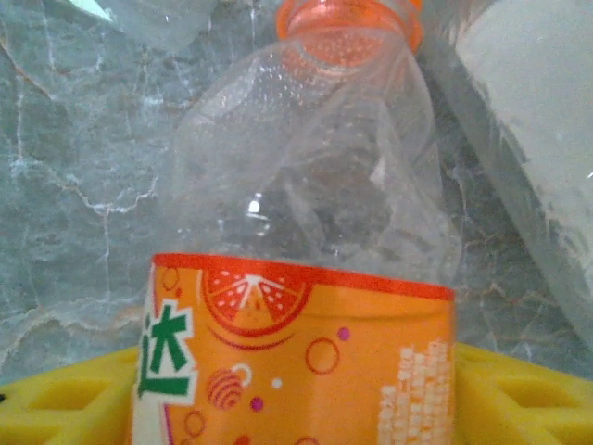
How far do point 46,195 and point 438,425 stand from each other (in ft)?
0.355

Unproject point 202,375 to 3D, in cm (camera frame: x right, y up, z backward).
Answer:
(-1.6, -2.5, -5.7)

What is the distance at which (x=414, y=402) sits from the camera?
0.061 meters

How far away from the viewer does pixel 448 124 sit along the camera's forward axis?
0.100 m

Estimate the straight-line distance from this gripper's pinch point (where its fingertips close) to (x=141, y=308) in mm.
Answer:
45

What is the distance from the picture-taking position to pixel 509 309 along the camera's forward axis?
98 mm

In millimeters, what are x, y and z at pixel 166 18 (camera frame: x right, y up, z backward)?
(-37, 56, -100)

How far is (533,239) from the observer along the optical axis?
0.099 meters

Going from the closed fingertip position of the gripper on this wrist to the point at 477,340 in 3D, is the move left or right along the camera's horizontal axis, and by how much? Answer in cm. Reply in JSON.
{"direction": "right", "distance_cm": 4.8}

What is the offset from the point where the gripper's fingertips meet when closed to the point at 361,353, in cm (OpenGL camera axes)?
(1.0, 1.3, 3.5)

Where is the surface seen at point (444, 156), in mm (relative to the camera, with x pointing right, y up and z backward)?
(40, 17, -100)

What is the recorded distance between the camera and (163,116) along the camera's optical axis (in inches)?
3.88

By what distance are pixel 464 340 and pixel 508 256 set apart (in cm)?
2.6

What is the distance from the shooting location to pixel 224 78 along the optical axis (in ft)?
0.321

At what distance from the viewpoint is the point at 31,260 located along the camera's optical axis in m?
0.096

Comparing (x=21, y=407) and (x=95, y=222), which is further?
(x=95, y=222)

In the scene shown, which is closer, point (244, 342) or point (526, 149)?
point (244, 342)

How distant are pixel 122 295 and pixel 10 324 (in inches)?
1.21

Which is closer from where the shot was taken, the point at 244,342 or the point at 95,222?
the point at 244,342

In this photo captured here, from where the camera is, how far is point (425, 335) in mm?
64

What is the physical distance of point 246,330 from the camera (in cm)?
5.7

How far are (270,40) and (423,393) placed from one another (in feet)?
0.305

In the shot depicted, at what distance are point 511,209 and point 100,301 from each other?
0.377 ft

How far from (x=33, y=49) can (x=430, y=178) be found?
114 millimetres
